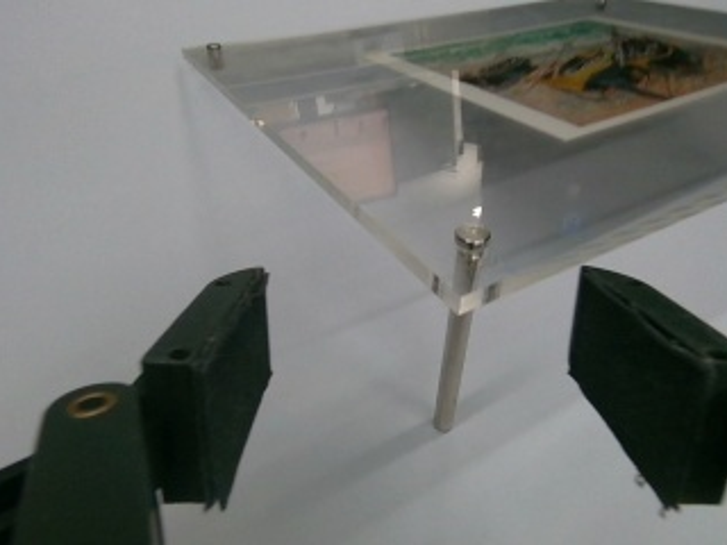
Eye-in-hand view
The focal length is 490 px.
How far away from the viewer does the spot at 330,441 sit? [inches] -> approximately 5.7 in
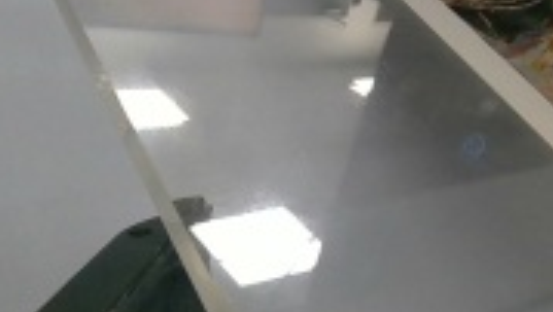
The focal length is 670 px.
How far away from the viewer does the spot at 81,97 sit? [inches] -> approximately 6.2 in
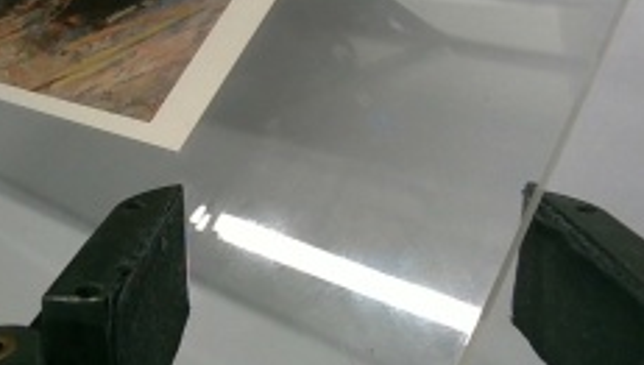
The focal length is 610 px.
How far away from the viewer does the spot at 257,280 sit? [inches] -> approximately 7.2 in
